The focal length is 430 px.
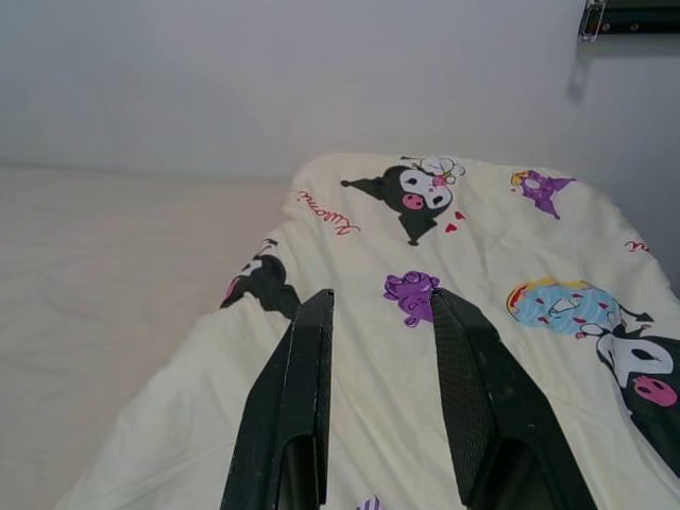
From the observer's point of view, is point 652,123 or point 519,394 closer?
point 519,394

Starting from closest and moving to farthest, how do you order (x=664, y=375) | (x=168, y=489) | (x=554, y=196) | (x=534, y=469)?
(x=534, y=469) < (x=168, y=489) < (x=664, y=375) < (x=554, y=196)

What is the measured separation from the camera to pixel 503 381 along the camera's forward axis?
2.92 inches

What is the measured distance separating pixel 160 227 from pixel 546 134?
2.617 ft

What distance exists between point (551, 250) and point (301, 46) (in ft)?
1.988

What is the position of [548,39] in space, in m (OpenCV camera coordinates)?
(0.389, -0.389, 0.790)

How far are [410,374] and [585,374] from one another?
0.628ft

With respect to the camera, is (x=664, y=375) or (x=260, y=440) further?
(x=664, y=375)

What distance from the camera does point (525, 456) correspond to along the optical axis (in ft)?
0.215

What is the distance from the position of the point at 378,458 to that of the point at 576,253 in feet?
1.559

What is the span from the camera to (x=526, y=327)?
529 millimetres

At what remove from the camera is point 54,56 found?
37.23 inches

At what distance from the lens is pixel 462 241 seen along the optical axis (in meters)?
0.702

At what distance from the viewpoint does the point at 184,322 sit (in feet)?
2.078

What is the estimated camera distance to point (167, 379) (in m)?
0.386

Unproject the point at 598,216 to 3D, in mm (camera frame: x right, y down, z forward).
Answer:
(451, -57, 739)

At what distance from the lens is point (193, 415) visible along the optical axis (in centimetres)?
36.6
